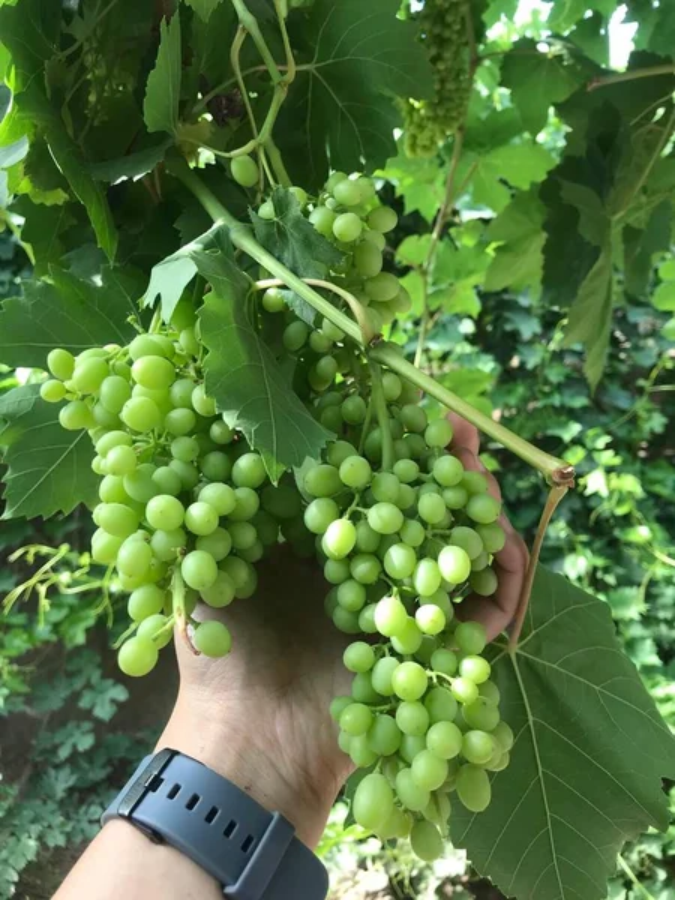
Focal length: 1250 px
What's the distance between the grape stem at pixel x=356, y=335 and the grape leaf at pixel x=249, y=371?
Roughly 3.4 cm.
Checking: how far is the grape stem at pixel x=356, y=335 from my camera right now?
The grape stem at pixel x=356, y=335 sits about 37.4 cm away.
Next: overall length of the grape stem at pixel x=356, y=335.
Estimated 15.4 cm.
